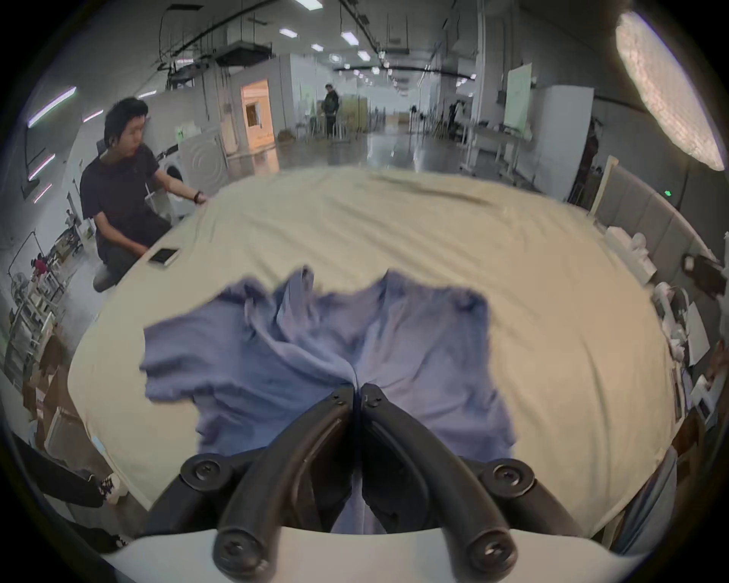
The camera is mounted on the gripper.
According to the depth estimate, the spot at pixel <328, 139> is 179.1 inches from the camera.
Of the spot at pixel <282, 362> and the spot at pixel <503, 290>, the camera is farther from the spot at pixel <503, 290>.
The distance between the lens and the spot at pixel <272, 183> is 29.0 inches.
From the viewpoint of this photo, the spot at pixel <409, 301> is 11.4 inches away.
